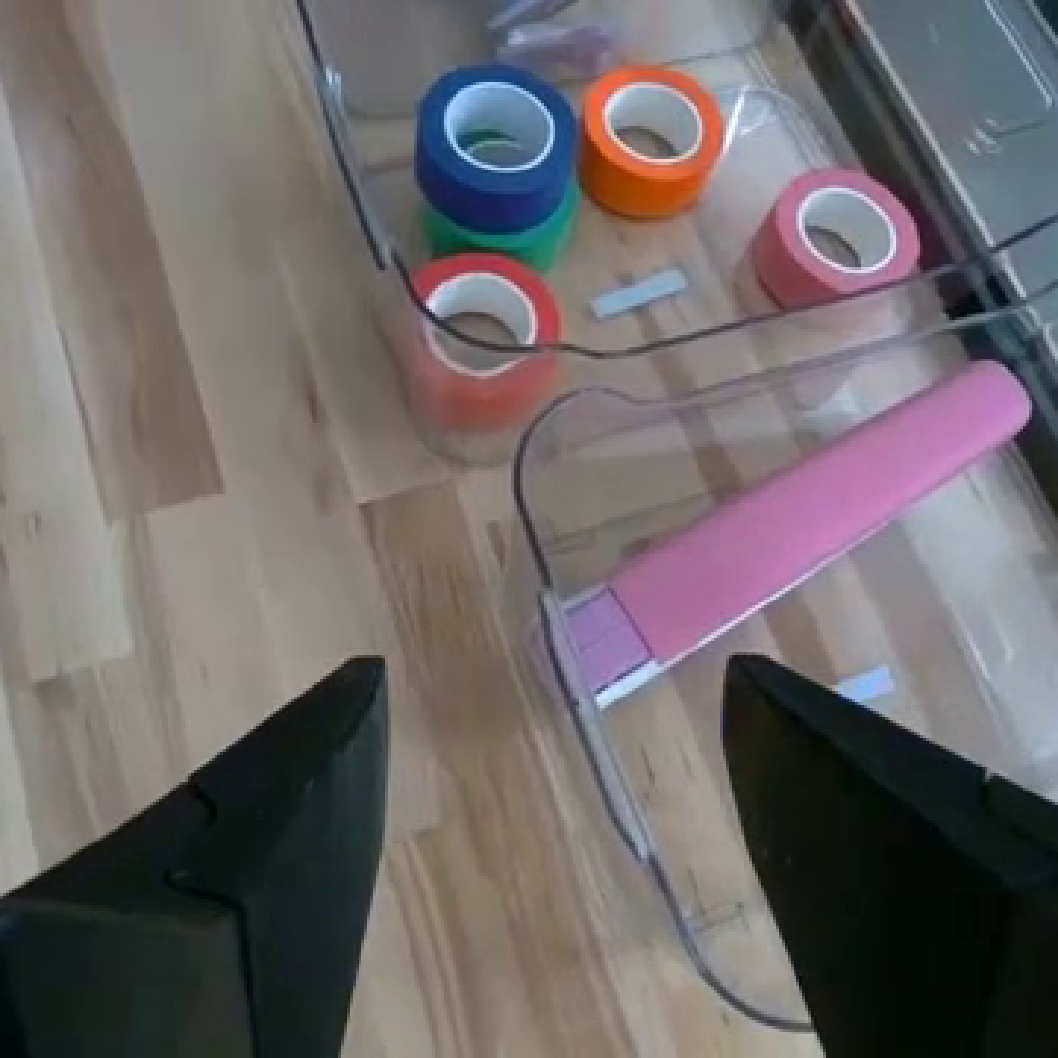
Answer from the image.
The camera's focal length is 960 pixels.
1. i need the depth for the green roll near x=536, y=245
38.1 cm
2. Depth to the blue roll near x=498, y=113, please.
36.8 cm
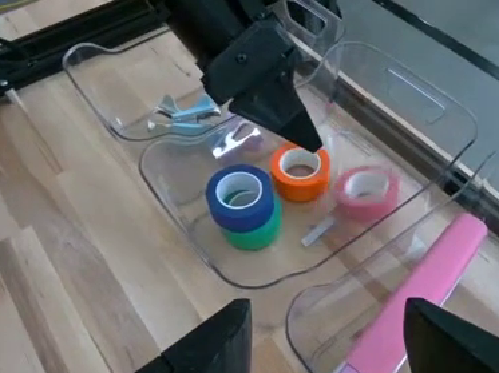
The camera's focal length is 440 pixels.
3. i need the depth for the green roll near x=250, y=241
41.3 cm
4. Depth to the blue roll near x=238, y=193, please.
40.9 cm
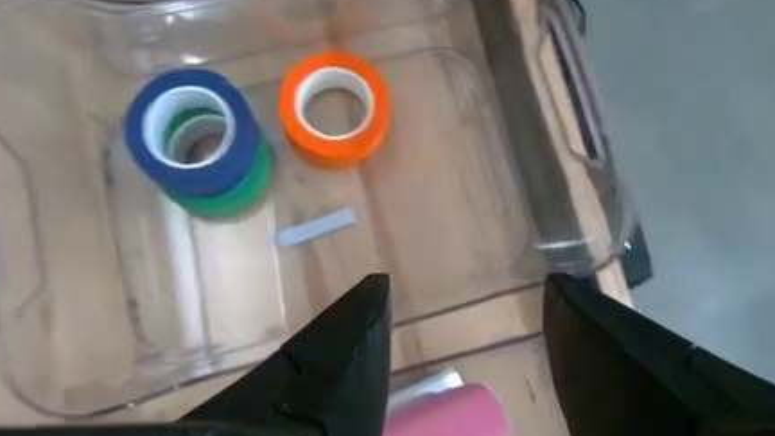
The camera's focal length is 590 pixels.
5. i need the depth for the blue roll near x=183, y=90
29.0 cm
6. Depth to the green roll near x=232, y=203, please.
31.8 cm
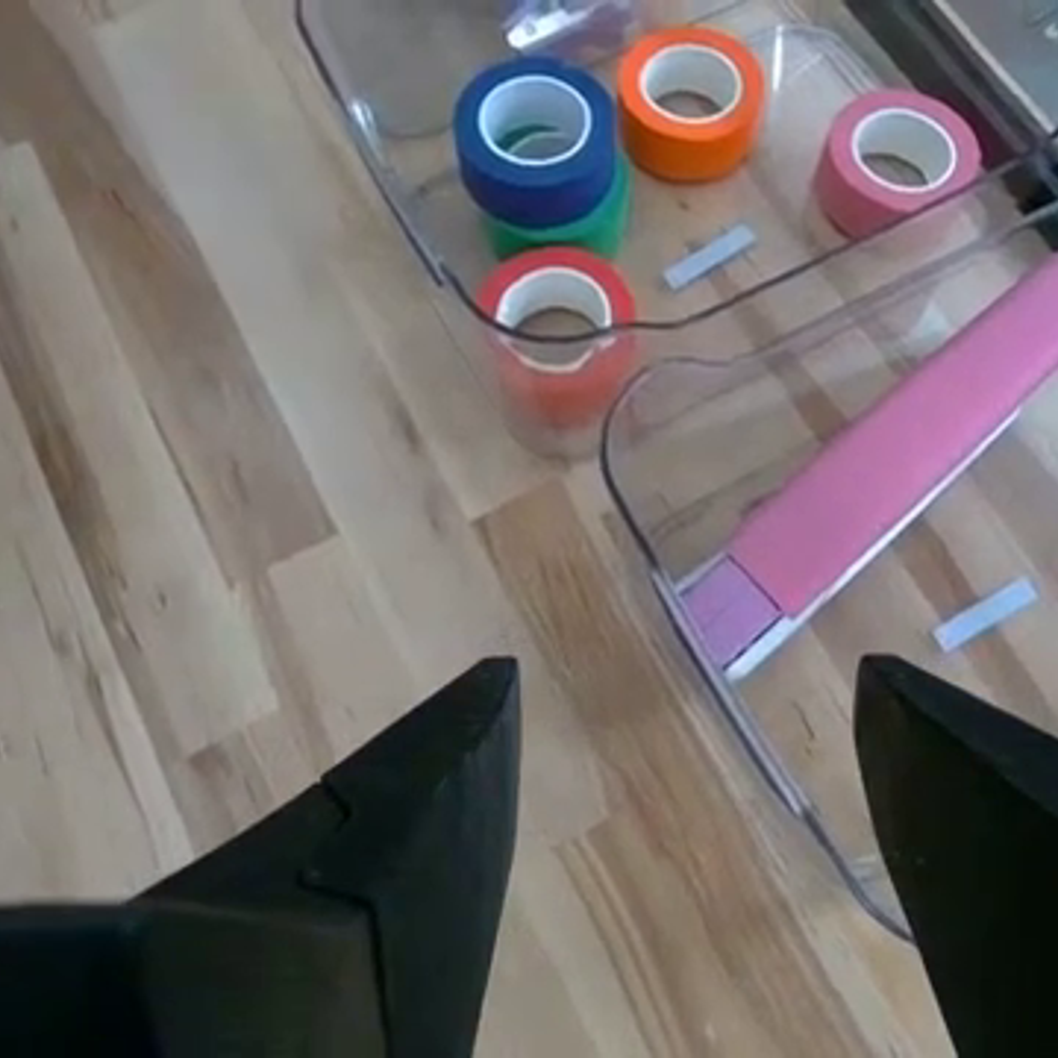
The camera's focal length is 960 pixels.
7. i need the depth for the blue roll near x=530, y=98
36.4 cm
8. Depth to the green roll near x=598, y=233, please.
38.0 cm
